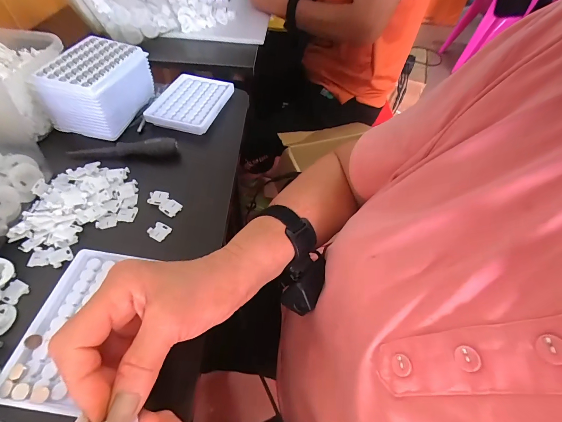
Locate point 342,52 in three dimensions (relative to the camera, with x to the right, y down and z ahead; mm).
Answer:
(162, -418, 732)

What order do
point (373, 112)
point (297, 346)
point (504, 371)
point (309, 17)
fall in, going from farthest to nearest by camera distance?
1. point (373, 112)
2. point (309, 17)
3. point (297, 346)
4. point (504, 371)

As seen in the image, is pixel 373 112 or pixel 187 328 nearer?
pixel 187 328

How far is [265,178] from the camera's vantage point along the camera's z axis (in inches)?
52.77

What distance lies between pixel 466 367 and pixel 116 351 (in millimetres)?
227

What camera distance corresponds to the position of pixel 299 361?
0.299 metres

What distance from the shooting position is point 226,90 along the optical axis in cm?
47.4

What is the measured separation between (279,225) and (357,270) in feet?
0.270

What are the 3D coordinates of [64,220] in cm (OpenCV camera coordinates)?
(-23.9, 1.0, 30.7)

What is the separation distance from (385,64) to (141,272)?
805 millimetres

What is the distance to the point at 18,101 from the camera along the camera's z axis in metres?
0.357

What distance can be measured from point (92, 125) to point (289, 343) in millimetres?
396

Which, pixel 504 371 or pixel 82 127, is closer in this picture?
pixel 504 371

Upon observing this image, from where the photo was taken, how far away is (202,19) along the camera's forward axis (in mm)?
605

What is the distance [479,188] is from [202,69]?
0.566 meters

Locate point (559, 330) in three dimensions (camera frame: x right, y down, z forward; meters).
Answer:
(0.131, 0.056, 0.131)

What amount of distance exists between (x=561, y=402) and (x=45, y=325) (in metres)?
0.350

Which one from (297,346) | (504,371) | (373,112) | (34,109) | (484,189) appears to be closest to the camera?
(504,371)

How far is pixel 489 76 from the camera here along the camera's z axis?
0.625 ft

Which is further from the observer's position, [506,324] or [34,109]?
[34,109]

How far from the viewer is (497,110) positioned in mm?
177

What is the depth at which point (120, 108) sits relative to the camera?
1.275 ft

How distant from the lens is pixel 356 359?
206 millimetres
